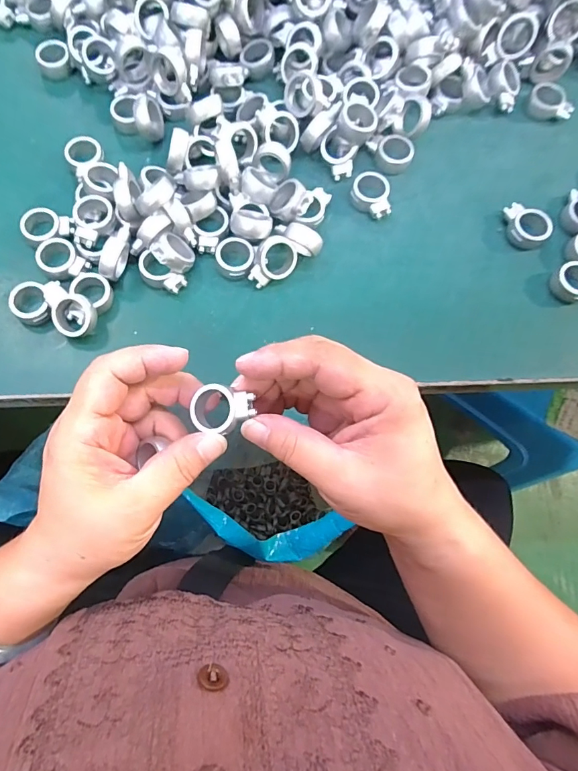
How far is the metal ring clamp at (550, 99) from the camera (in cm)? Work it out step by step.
Edges: (526, 108), (574, 108)
Actual size ≈ 3.6 cm
Apparent size = 574 - 526 = 48 px
Focal length ≈ 420 px
Distance from the camera = focal length * actual size / apparent size = 420 * 3.6 / 48 = 31.5 cm
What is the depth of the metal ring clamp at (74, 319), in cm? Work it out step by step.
Edges: (51, 316), (97, 316)
Actual size ≈ 2.9 cm
Apparent size = 97 - 51 = 46 px
Distance from the camera = focal length * actual size / apparent size = 420 * 2.9 / 46 = 26.5 cm
